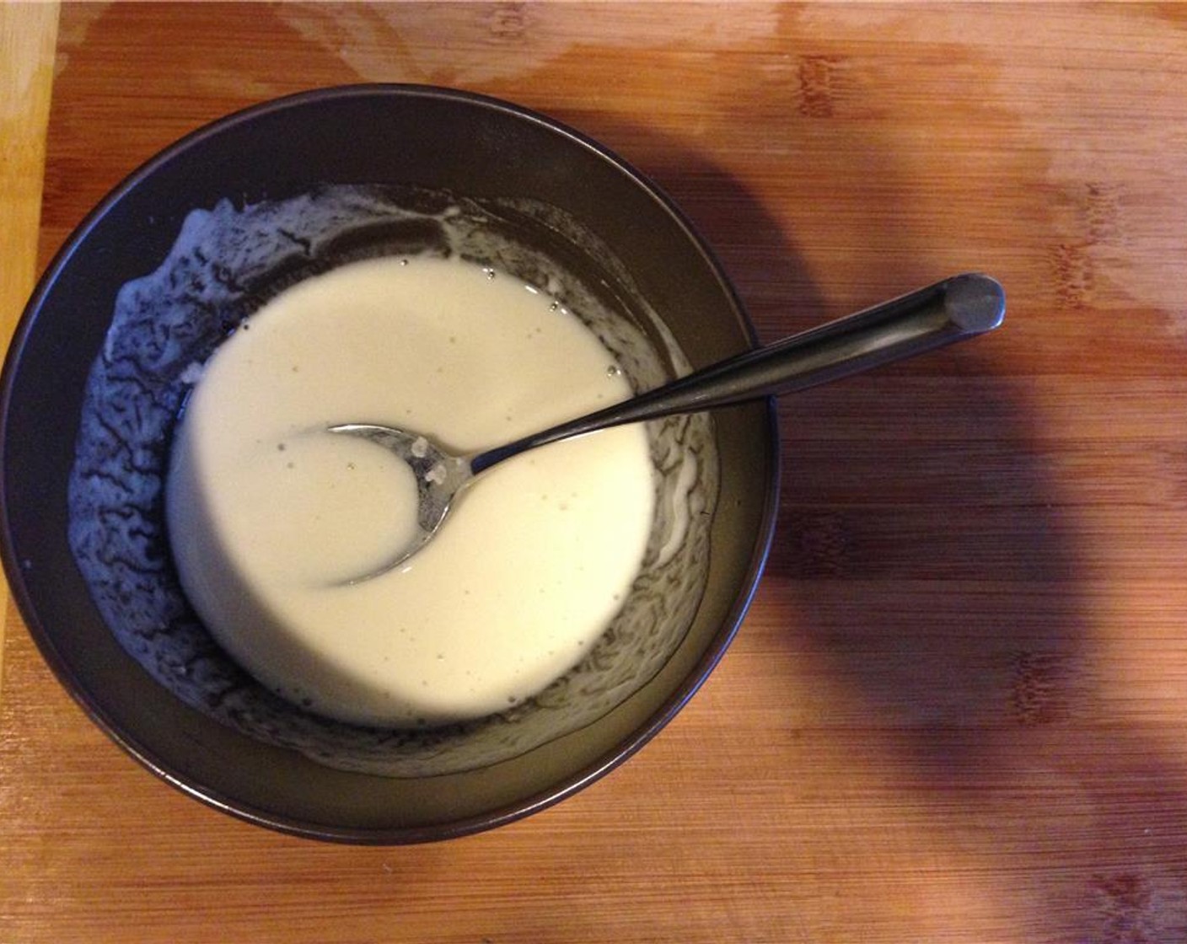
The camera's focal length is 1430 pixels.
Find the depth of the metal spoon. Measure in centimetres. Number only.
30.8
